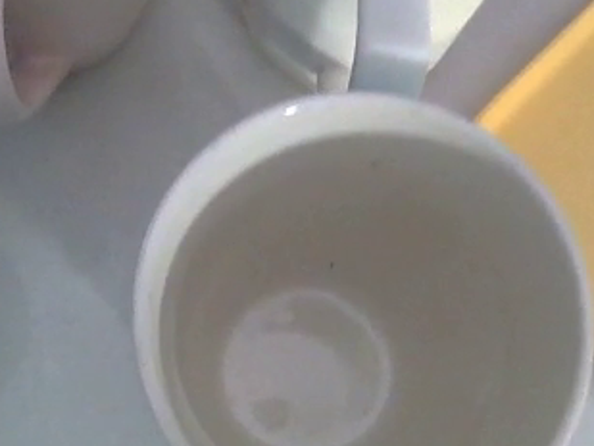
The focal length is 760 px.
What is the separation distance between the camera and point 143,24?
10.19 inches

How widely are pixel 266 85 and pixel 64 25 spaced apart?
0.071 meters

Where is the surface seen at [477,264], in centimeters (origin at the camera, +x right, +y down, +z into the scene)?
(4.0, 0.9, 16.4)

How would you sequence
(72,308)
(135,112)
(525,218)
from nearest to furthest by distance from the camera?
1. (525,218)
2. (72,308)
3. (135,112)

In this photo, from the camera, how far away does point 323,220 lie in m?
0.184

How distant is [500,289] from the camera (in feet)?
0.523

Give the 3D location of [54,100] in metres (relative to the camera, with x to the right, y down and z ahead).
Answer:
(-0.077, -0.039, 0.247)

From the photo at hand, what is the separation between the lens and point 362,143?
0.149m

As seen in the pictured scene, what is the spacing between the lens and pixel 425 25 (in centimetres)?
15.2

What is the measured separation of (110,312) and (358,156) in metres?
0.108

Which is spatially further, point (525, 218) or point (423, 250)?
point (423, 250)

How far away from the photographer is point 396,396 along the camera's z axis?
221 millimetres

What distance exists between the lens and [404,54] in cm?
14.9

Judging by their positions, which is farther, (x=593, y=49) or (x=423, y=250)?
(x=593, y=49)

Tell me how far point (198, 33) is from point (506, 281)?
0.150 meters

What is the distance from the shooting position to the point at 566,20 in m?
0.278

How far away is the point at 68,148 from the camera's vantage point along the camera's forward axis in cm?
24.2

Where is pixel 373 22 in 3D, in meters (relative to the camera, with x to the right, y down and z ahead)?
(0.015, -0.040, 0.151)

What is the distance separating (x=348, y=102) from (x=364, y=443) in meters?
0.117

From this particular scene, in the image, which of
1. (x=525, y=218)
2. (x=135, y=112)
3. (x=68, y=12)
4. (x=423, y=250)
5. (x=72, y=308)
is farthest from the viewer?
(x=135, y=112)

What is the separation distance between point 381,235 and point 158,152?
91 millimetres

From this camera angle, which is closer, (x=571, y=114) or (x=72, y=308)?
(x=72, y=308)
